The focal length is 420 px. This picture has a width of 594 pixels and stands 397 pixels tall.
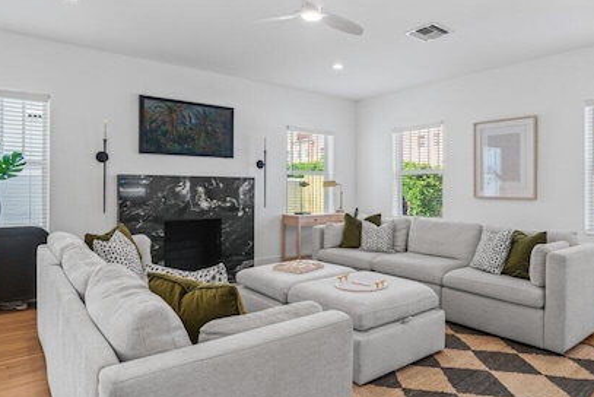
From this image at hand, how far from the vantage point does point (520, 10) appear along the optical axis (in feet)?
11.1

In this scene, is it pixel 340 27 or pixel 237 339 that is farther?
pixel 340 27

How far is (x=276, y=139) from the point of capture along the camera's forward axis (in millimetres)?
6132

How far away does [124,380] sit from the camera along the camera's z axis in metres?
1.12

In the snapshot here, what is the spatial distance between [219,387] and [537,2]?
3.59 meters

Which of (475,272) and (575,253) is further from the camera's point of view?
(475,272)

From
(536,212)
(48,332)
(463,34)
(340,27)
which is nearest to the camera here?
(48,332)

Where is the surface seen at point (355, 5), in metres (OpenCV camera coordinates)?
(0.49, -1.58, 3.38)

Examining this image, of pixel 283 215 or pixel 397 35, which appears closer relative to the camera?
pixel 397 35

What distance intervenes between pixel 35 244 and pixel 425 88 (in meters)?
5.06

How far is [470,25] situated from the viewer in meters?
3.74

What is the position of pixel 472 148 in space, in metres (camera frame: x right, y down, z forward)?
(2.32, -0.67, 5.35)

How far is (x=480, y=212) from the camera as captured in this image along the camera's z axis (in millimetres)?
5288

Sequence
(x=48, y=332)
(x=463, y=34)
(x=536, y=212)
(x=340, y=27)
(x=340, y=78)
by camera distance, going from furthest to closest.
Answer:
1. (x=340, y=78)
2. (x=536, y=212)
3. (x=463, y=34)
4. (x=340, y=27)
5. (x=48, y=332)

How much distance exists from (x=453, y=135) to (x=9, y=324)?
17.3 feet

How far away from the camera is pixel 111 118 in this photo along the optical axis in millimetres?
4891

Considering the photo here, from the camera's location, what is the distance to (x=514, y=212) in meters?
4.93

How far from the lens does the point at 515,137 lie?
16.0 feet

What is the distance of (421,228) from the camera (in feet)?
15.2

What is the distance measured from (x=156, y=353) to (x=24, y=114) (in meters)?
4.11

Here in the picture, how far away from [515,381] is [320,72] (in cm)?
413

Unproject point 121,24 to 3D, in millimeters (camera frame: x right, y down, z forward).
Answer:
(-1574, -1592, 3981)

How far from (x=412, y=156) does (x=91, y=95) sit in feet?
14.0
